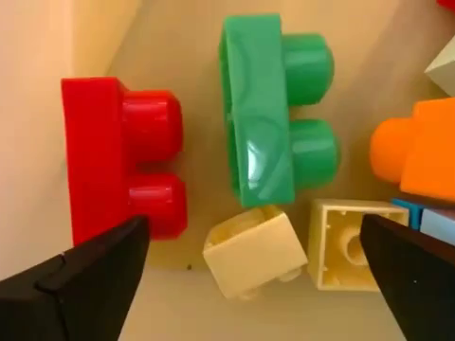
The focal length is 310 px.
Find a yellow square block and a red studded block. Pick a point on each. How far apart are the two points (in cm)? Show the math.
Yellow square block: pixel (255, 255), depth ≈ 10.7 cm
Red studded block: pixel (122, 122), depth ≈ 10.9 cm
Gap across the image ≈ 6.6 cm
Depth gap = 10.9 − 10.7 = 0.2 cm
Straight-line distance = √(gap across the image² + depth gap²) = √(6.6² + 0.2²) = 6.6 cm
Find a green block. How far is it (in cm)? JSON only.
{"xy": [276, 65], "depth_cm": 10.4}
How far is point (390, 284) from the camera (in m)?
0.091
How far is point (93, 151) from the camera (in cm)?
10.7
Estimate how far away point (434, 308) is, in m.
0.074
